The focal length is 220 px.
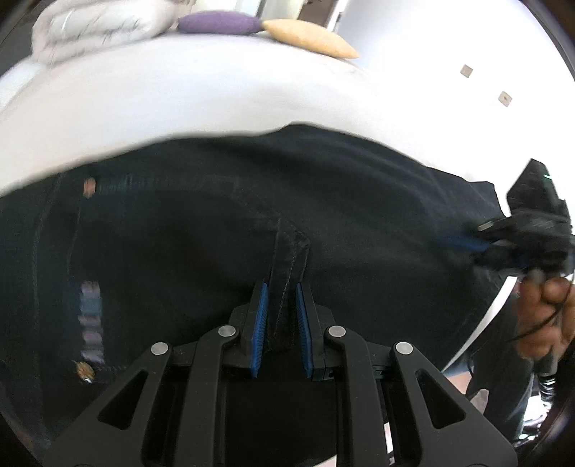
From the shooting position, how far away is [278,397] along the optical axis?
0.099m

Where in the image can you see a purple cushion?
[219,22]

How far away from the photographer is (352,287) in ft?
0.461

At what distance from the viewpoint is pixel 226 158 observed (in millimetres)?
165

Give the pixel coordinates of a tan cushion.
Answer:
[308,37]

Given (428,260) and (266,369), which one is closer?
(266,369)

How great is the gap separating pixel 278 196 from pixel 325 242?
4.7 centimetres

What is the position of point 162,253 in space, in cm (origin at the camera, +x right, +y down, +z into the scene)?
(-7.3, 1.0, 11.9)

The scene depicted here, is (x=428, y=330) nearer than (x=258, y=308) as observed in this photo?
No

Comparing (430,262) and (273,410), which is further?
(430,262)

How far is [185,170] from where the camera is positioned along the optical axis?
0.149 meters

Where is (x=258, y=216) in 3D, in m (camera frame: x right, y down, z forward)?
(-0.017, -0.013, 0.147)

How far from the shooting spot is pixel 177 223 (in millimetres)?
129

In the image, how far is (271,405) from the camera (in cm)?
9.5

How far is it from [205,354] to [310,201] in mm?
126

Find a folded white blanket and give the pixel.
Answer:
[96,30]

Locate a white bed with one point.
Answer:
(215,93)

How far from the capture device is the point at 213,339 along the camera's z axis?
72 mm

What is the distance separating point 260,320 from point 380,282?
0.097m

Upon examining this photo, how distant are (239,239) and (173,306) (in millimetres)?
57

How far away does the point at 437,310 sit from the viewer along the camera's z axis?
0.476 ft
